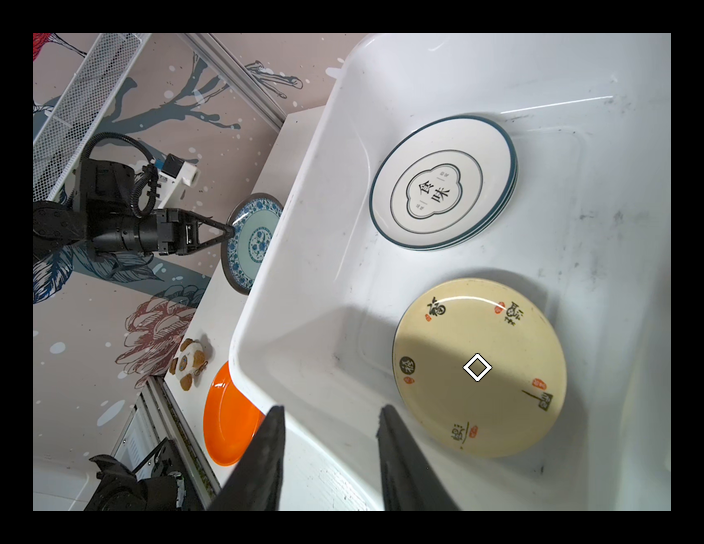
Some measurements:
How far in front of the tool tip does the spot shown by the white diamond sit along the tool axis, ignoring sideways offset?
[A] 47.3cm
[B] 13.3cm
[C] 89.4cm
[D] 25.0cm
[B]
